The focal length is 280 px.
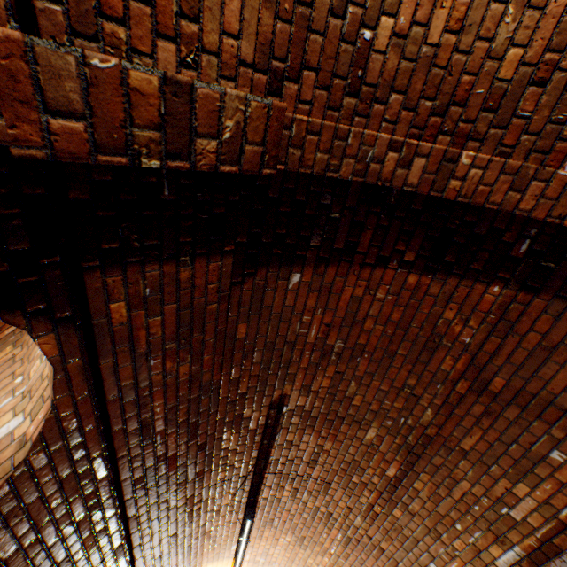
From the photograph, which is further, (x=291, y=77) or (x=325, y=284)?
(x=325, y=284)

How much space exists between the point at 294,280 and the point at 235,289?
47 cm

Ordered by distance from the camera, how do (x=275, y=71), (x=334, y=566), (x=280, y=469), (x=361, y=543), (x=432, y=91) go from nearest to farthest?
(x=275, y=71) < (x=432, y=91) < (x=280, y=469) < (x=361, y=543) < (x=334, y=566)

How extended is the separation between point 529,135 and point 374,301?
144 centimetres

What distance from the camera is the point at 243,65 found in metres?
1.32

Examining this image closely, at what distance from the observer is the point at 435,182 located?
172 centimetres

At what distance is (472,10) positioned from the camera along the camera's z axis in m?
1.51

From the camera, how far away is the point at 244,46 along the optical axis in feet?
4.23

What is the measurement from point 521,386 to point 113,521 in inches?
145

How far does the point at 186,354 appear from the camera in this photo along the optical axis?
6.54ft

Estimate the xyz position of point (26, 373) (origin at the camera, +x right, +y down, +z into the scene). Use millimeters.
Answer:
(-1858, 649, 2047)

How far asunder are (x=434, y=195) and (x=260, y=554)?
6246mm

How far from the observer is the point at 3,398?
1.97m

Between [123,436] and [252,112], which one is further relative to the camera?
[123,436]

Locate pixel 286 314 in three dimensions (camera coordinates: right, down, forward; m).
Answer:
(0.03, 0.26, 2.40)

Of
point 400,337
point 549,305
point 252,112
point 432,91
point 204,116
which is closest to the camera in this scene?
point 204,116

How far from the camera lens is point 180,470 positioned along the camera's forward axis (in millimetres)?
2662

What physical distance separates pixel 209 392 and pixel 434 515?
2.84m

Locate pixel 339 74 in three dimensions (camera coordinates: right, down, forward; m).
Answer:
(0.32, -1.18, 1.60)

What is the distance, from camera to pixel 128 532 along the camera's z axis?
111 inches

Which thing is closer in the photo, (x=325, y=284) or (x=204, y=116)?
(x=204, y=116)

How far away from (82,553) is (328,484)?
104 inches

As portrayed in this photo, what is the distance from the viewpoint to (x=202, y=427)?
8.34 ft
